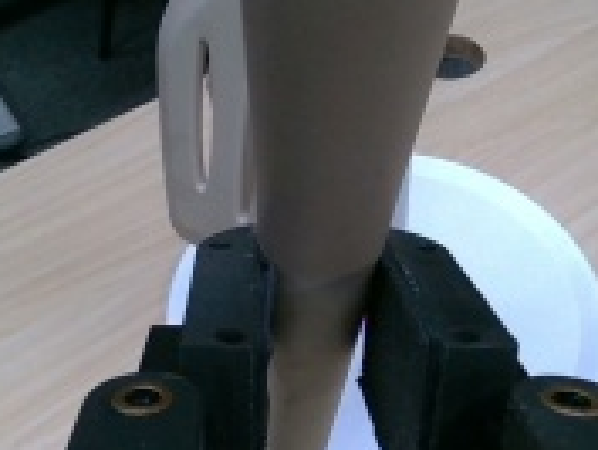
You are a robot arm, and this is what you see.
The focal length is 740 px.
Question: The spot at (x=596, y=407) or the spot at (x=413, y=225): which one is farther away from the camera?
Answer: The spot at (x=413, y=225).

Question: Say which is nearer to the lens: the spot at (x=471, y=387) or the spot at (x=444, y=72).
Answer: The spot at (x=471, y=387).

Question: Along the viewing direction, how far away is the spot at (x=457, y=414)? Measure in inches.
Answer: Roughly 3.2 inches.

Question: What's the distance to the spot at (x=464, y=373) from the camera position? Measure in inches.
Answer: Roughly 3.2 inches.

